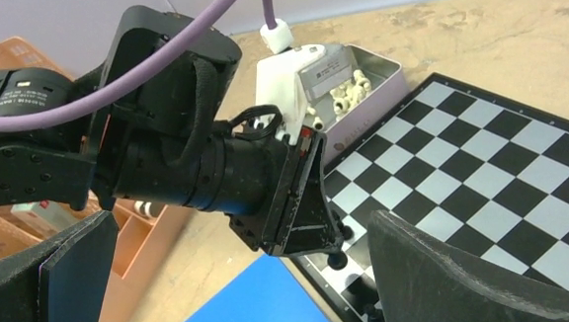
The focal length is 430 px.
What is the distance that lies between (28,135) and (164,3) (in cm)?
81.4

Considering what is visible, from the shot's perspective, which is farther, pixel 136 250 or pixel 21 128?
pixel 136 250

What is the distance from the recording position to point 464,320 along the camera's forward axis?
8.6 cm

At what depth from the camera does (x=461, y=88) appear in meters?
0.508

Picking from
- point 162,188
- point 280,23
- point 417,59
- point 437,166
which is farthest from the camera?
point 417,59

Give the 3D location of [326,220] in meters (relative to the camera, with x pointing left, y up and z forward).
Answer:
(-0.033, -0.048, 0.350)

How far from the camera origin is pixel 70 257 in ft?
0.343

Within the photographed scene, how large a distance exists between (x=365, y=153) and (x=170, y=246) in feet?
0.946

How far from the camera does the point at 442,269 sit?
0.096m

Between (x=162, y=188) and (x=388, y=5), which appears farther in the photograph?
(x=388, y=5)

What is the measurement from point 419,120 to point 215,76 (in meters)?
0.332

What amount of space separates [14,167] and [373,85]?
46.2cm

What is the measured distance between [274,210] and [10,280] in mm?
227

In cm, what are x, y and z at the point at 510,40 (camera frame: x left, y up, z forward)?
(-27.1, 14.6, 54.7)

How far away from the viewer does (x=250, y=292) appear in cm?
46.7

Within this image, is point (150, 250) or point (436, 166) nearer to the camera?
point (436, 166)

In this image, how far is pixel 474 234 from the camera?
1.278 ft

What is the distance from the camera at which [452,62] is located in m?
0.566

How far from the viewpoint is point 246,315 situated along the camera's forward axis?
0.449 metres

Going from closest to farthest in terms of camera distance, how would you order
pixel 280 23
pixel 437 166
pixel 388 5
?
1. pixel 280 23
2. pixel 437 166
3. pixel 388 5

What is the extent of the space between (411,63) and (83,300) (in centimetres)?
56.2

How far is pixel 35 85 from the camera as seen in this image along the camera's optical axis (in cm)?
23.8

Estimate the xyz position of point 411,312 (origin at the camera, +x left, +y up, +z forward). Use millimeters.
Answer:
(-32, -39, 112)
